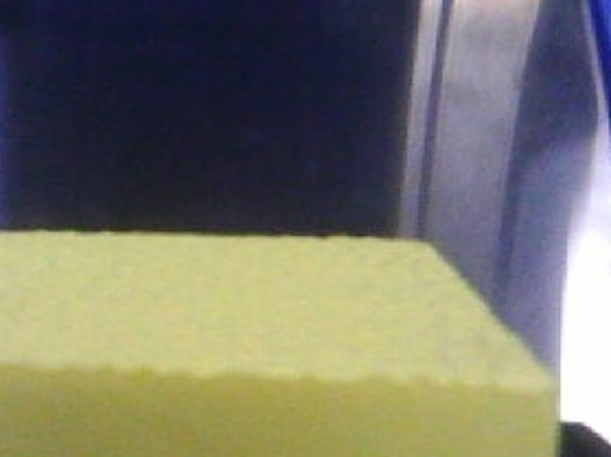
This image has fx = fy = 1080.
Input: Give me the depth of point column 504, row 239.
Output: 33.6 cm.
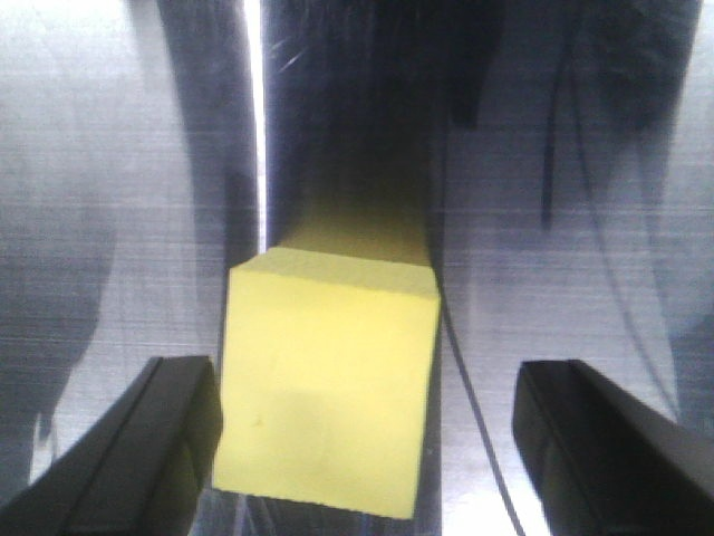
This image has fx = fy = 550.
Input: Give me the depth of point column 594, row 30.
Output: 18.2 cm.
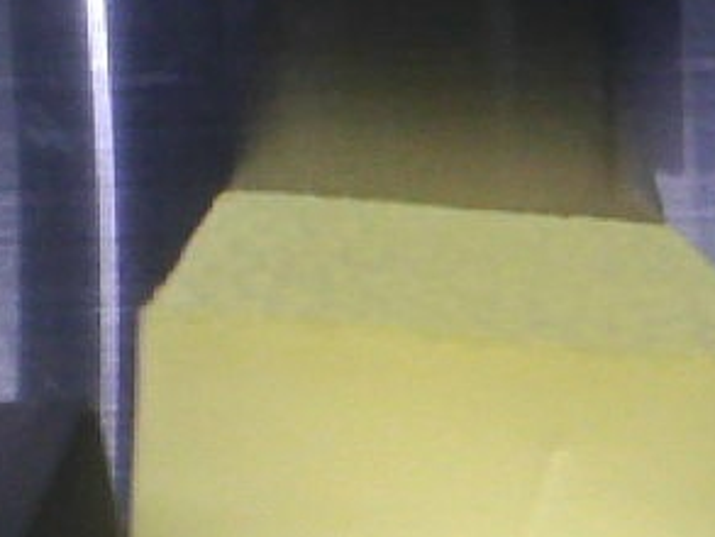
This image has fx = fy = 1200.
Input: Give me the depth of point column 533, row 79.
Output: 14.9 cm.
